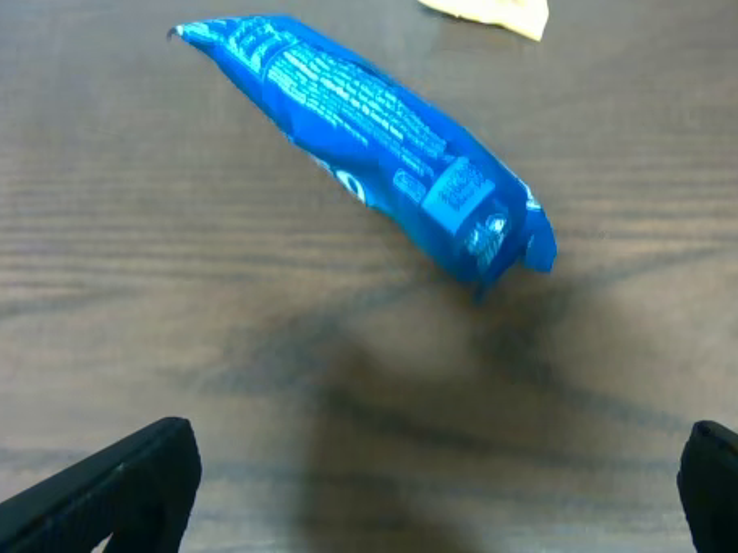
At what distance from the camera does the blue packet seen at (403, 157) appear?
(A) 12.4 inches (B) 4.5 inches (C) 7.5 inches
(C) 7.5 inches
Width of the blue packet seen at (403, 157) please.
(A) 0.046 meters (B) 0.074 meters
(A) 0.046 meters
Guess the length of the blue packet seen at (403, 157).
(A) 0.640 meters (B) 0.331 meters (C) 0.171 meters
(C) 0.171 meters
